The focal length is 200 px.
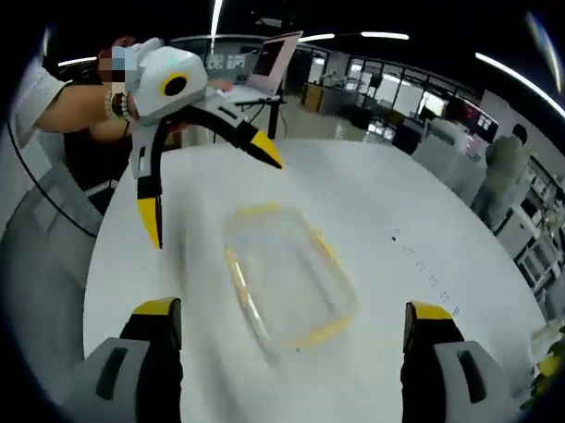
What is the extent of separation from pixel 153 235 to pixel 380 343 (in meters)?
0.304

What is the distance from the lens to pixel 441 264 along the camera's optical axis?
31.5 cm

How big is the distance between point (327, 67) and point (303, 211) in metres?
6.392

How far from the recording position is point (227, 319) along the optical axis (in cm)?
21.2

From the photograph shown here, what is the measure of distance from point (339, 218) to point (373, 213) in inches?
3.75

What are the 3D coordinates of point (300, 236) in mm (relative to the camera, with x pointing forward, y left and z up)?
(335, -32, -44)

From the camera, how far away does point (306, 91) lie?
4510mm

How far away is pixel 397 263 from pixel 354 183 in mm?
262

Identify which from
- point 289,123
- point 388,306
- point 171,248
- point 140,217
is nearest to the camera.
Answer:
point 388,306

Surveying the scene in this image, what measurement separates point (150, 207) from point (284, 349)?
0.704 feet

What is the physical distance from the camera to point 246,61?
15.158 feet

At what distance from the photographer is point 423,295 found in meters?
0.258

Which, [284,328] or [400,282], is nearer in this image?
[284,328]

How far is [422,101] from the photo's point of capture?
3.748m

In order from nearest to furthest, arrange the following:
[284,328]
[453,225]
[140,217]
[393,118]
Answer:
[284,328], [140,217], [453,225], [393,118]

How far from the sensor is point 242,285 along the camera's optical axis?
0.810 feet

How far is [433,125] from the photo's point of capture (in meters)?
1.414

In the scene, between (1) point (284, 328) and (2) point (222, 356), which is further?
(1) point (284, 328)

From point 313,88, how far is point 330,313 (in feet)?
17.655

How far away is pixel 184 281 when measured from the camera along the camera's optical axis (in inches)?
9.47

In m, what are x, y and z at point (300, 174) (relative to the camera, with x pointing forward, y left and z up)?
(0.498, -0.047, 0.097)

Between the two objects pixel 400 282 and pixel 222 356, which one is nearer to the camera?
pixel 222 356

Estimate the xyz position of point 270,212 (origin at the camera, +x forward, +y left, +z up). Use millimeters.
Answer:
(370, 23, -3)
